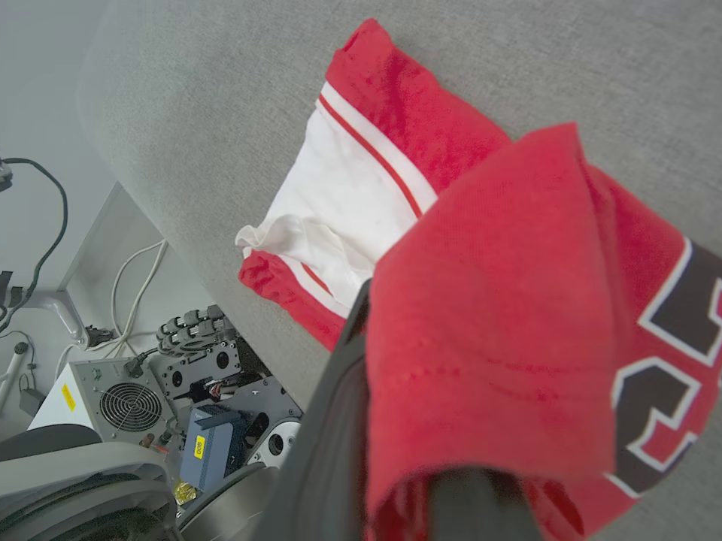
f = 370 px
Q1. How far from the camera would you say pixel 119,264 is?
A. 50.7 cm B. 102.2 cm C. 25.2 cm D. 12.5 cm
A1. B

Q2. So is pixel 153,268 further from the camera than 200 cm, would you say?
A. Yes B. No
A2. B

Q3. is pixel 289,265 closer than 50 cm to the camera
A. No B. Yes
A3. B

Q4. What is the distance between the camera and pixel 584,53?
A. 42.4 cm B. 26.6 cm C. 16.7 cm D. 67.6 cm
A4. C

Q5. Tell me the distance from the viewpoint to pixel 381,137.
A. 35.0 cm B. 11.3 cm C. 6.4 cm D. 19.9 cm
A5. D

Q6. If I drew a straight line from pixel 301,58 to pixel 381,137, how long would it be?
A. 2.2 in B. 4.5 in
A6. B

